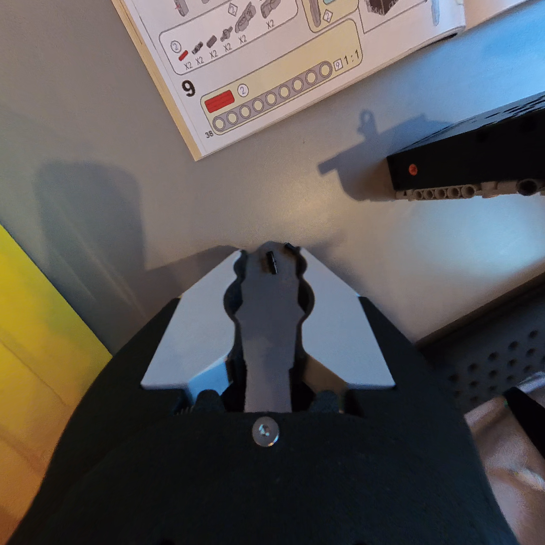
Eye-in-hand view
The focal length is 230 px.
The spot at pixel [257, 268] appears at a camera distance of 161 millimetres.
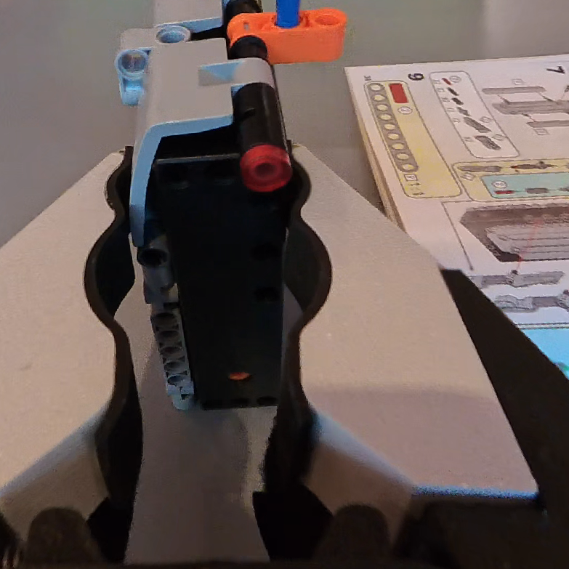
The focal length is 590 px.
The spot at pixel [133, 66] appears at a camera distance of 110 millimetres.
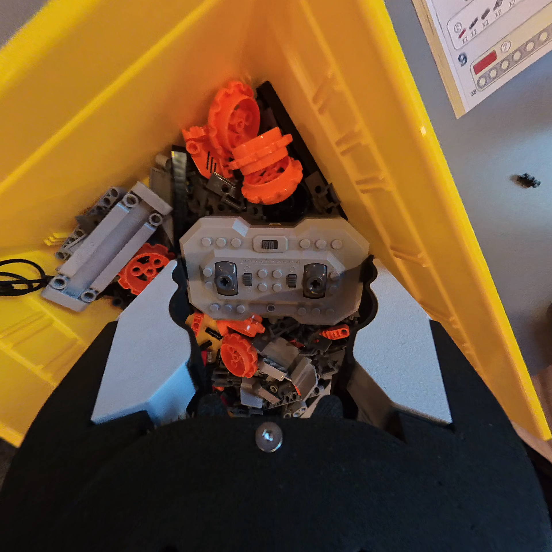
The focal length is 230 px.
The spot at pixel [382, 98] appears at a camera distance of 82 millimetres.
